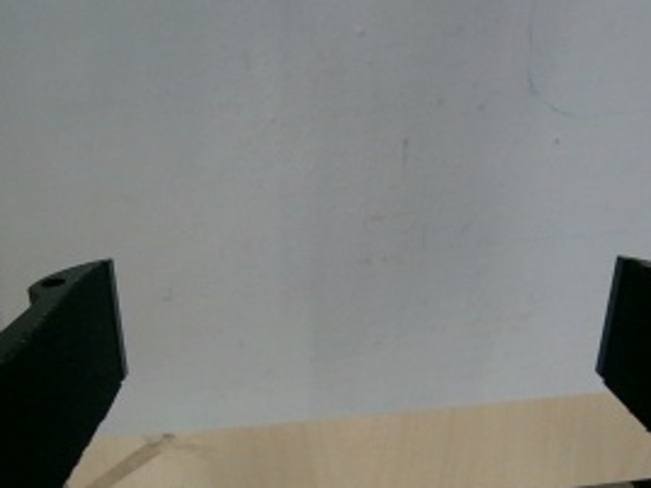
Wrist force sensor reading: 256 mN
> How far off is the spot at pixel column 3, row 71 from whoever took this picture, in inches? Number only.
9.6
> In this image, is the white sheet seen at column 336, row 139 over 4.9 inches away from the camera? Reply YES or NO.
YES
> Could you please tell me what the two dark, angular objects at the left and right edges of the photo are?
They are the fingers of the gripper.
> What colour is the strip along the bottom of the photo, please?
Light tan, like pale wood
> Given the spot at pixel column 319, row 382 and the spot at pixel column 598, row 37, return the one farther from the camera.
spot at pixel column 319, row 382
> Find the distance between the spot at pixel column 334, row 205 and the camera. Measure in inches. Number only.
11.6
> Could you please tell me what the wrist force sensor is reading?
The wrist force sensor is reading 256 mN.
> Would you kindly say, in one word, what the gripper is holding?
Nothing
